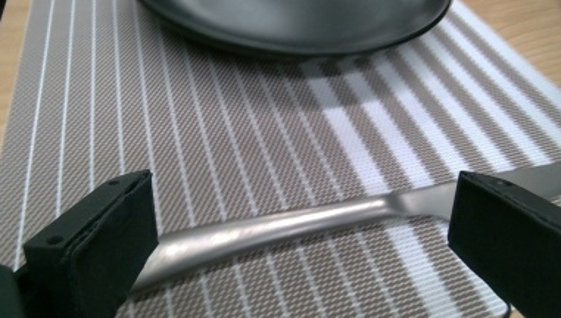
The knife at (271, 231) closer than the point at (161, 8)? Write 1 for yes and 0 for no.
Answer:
1
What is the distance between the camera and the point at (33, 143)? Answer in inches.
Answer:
5.6 inches
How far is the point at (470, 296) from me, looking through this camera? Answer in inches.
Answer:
4.8 inches
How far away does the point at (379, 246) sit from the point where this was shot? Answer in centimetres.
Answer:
12.9 centimetres
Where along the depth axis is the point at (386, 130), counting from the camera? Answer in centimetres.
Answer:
16.6 centimetres
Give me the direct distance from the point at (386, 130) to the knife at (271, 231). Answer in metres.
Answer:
0.084 metres
